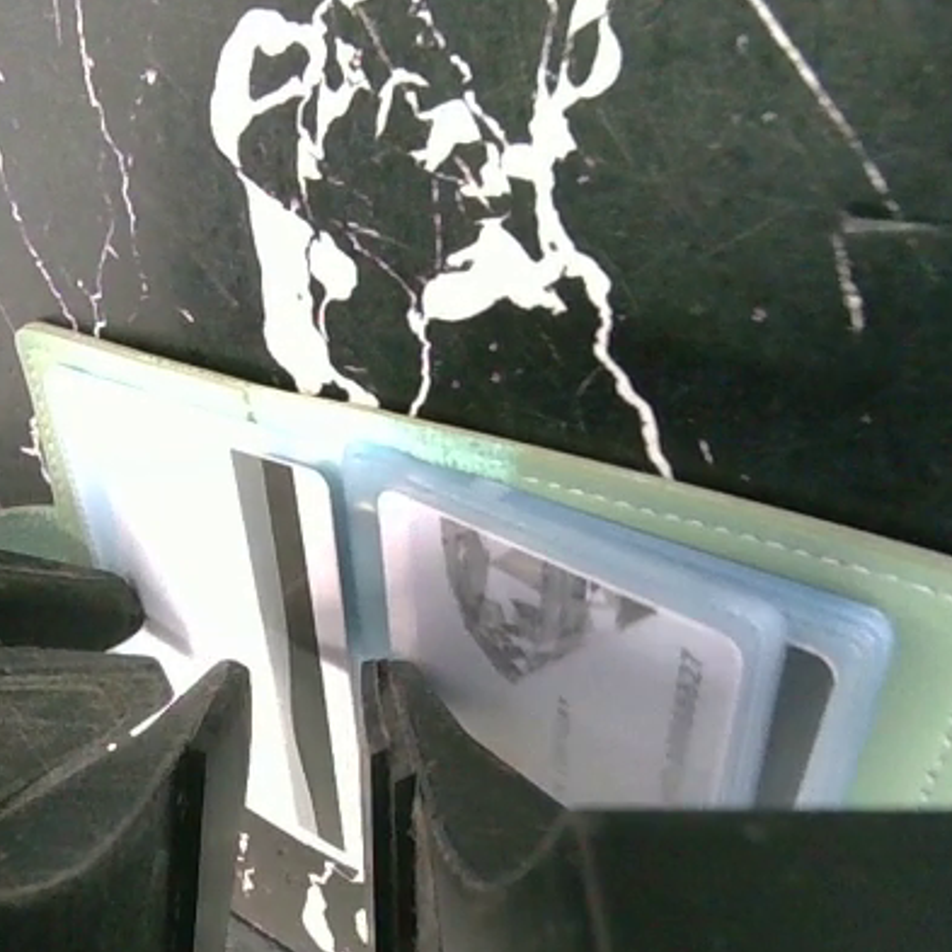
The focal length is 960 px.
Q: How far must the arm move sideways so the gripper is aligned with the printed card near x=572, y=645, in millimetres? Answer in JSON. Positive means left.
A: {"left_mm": -36}
